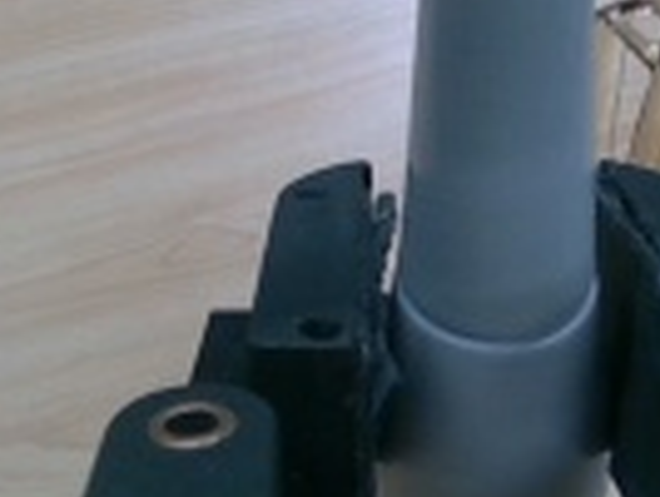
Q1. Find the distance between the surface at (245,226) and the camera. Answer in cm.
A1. 36.8cm

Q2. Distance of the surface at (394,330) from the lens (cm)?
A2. 9.4cm

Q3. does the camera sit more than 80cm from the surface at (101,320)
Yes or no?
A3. No

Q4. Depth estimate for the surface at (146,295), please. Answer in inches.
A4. 13.7in

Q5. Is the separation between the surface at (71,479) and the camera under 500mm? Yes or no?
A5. Yes

